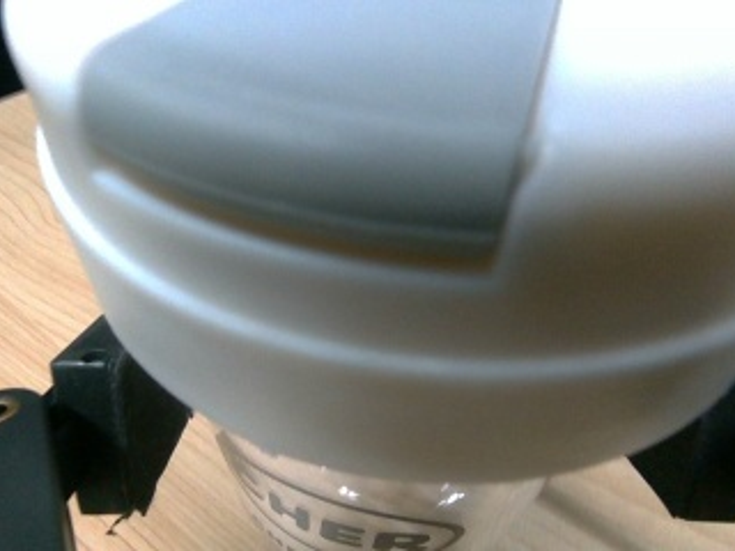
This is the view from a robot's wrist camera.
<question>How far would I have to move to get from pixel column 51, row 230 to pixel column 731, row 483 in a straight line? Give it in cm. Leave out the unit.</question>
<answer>29.8</answer>
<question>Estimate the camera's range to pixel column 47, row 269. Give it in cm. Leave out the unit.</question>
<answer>23.9</answer>
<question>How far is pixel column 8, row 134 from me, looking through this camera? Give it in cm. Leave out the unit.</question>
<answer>34.3</answer>
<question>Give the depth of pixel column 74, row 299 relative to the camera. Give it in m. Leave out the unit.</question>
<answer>0.225</answer>
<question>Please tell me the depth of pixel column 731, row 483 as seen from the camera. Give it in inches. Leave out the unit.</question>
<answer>2.9</answer>
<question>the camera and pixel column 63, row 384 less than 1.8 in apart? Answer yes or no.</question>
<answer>No.</answer>
